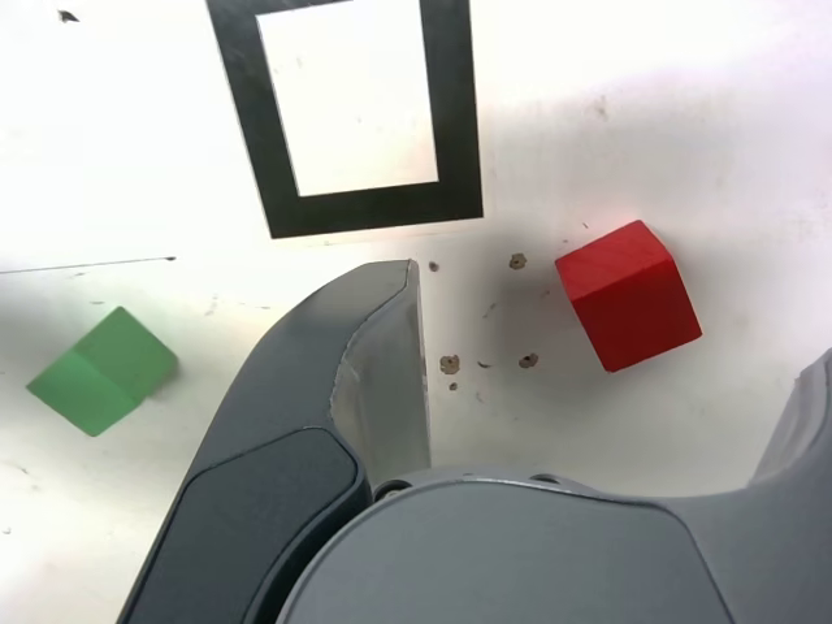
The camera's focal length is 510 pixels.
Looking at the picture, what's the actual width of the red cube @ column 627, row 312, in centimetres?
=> Looks like 3.9 centimetres.
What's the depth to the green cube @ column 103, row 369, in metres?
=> 0.232 metres or so.
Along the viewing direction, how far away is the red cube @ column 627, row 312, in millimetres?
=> I'd say 194 millimetres.
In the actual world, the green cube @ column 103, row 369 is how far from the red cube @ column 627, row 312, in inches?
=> approx 9.0 inches
